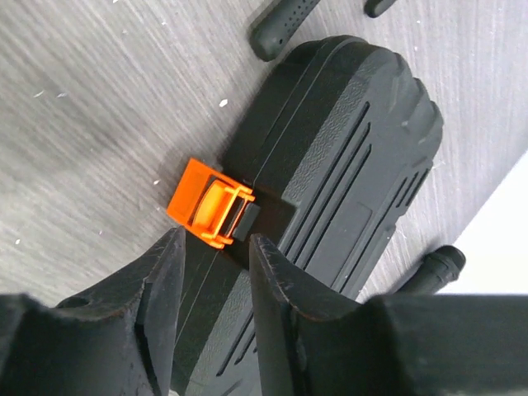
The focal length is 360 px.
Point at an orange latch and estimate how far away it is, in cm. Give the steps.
Location: (209, 194)
Edge pixels: (193, 234), (224, 175)
Span in the image = √((224 - 193)² + (234 - 175)²) = 67 px
Physical span ≈ 3.6 cm
Depth = focal length · physical span / span in the image = 360 · 3.6 / 67 = 19.3 cm
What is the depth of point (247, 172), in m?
0.202
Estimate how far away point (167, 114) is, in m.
0.197
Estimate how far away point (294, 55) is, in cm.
21.3
